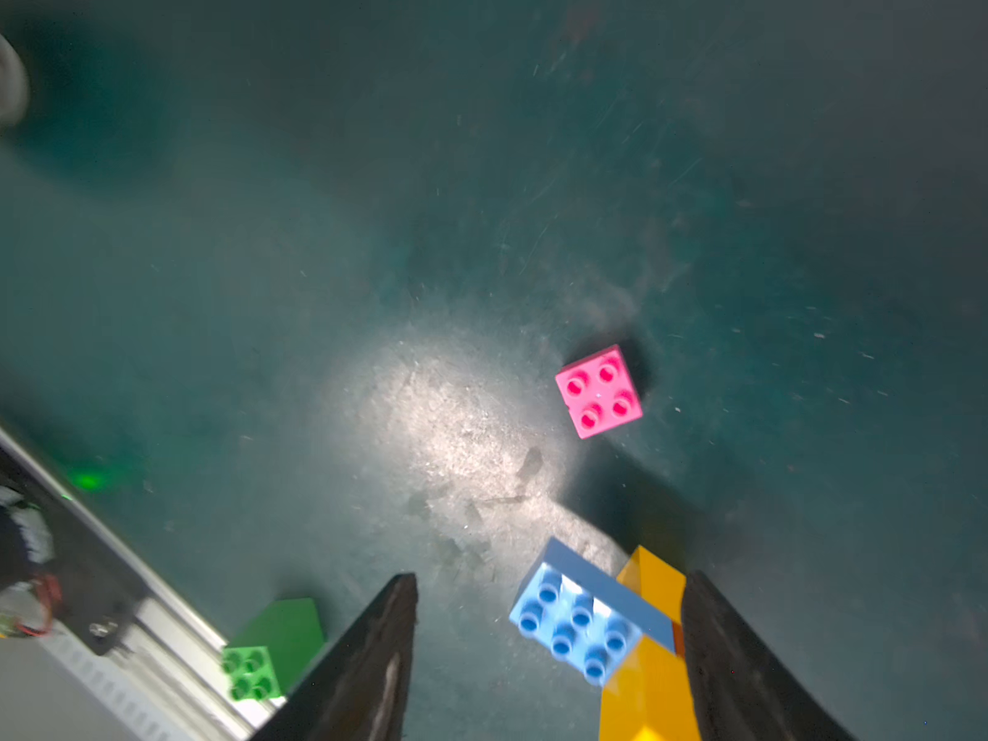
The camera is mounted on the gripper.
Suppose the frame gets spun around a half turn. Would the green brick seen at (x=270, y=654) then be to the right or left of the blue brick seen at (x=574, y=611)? Right.
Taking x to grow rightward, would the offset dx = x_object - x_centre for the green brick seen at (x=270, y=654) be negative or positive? Negative.
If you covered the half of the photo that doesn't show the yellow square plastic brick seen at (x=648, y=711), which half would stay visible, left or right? Right.
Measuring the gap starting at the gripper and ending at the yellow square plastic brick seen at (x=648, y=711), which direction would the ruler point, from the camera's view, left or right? Right.
